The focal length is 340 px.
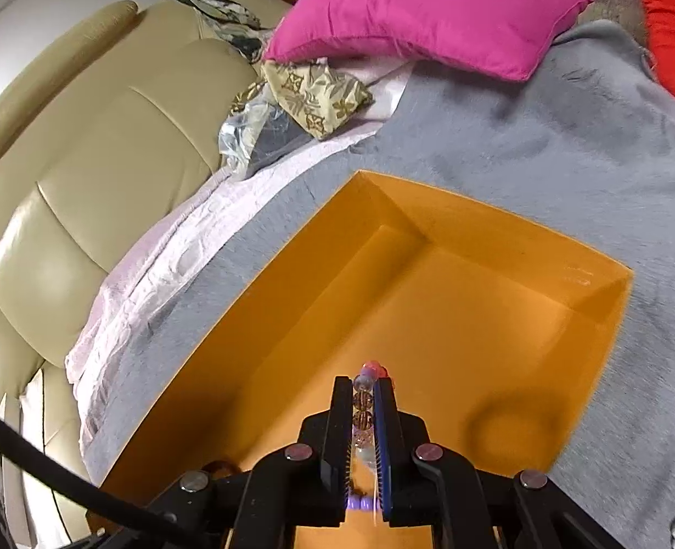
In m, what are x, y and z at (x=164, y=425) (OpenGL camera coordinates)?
(-0.126, -0.106, -0.202)

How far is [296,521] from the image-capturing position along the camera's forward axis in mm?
57

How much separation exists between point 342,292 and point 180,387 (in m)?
0.139

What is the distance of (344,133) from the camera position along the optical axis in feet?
1.546

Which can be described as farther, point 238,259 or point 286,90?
point 286,90

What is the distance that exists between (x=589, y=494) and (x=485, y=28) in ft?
1.164

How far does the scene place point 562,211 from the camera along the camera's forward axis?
0.758ft

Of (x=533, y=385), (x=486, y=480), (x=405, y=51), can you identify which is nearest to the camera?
(x=486, y=480)

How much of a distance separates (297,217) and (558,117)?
1.016 ft

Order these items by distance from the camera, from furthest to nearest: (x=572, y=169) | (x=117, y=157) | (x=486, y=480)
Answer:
(x=117, y=157) > (x=572, y=169) > (x=486, y=480)

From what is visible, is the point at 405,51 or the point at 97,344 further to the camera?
the point at 97,344

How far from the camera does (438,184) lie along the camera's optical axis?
0.285 meters

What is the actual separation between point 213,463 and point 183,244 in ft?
0.992

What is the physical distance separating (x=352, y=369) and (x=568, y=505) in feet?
0.587

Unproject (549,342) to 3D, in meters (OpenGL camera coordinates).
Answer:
(0.131, -0.040, -0.176)

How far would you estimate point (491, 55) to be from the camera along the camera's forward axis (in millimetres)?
219

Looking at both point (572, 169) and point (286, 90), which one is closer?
point (572, 169)

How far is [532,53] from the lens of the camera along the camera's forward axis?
21.0cm

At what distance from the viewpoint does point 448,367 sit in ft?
0.635

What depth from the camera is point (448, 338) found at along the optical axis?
205 mm

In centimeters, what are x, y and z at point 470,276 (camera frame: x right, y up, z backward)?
(9.4, -0.1, -22.5)

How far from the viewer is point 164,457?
0.208 meters

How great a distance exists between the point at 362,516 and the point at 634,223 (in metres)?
0.299
